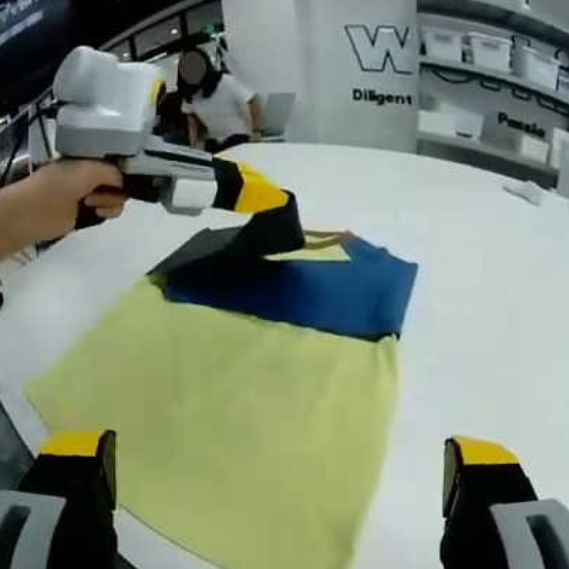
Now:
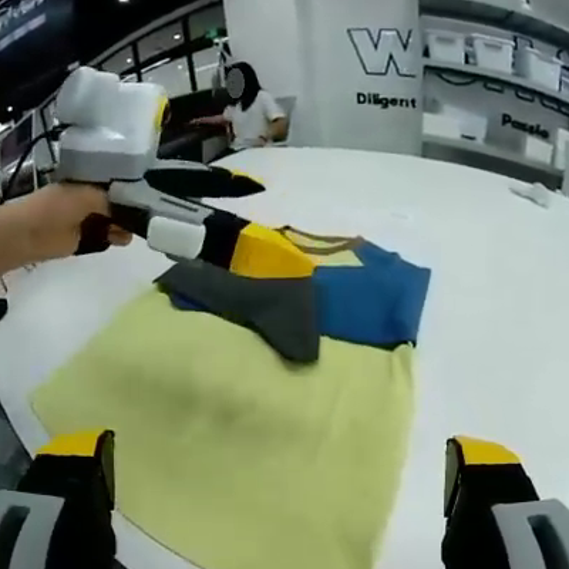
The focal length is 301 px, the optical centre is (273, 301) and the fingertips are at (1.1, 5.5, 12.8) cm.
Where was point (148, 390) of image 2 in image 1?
[143, 379]
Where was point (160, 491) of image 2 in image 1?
[152, 476]
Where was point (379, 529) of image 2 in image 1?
[361, 518]
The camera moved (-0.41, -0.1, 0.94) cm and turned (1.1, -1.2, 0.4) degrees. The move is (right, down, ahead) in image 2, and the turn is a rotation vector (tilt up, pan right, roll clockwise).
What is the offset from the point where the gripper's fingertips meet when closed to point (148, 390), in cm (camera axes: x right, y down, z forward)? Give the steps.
Match in image 1: (143, 379)
Lens distortion: too large to triangulate
Depth ≈ 26.4 cm
Right of the camera ≈ -12.1 cm
Down from the camera ≈ 8.6 cm
Offset = (right, down, depth) − fingertips = (-12.1, 8.6, 26.4) − (1.1, 5.5, 12.8) = (-13.2, 3.1, 13.6) cm
If I closed now, would that point be between the fingertips? no
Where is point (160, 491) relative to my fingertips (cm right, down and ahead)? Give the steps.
Match in image 1: (152, 476)
Lens distortion: too large to triangulate
Depth ≈ 18.5 cm
Right of the camera ≈ -8.7 cm
Down from the camera ≈ 14.6 cm
Offset = (right, down, depth) − fingertips = (-8.7, 14.6, 18.5) − (1.1, 5.5, 12.8) = (-9.8, 9.1, 5.7) cm
If I closed now, would that point be between the fingertips? no
